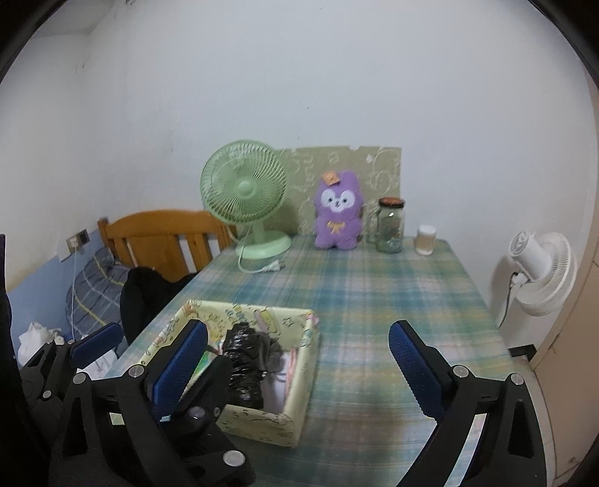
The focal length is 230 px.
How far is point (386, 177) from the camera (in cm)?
61.9
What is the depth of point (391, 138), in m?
0.559
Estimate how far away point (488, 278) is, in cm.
65.9
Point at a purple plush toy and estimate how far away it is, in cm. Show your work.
Position in the image: (340, 202)
Opposite edges: (316, 210), (360, 210)
Apparent span = 360 - 316 = 44 px
Physical span ≈ 12.4 cm
Distance from the camera = focal length × physical span / apparent span = 230 × 12.4 / 44 = 64.8 cm
